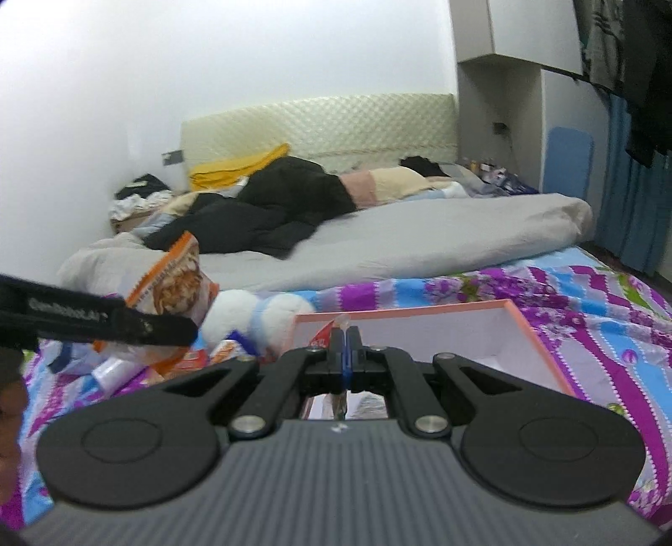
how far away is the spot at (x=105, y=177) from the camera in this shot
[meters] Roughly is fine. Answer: 1.50
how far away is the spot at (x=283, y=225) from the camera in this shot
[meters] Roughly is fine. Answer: 0.91
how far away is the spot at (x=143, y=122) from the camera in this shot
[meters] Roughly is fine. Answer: 1.74
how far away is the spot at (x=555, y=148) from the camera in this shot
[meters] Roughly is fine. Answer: 1.43
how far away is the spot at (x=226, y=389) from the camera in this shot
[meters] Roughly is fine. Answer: 0.07
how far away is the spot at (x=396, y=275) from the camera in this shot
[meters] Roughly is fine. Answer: 0.69
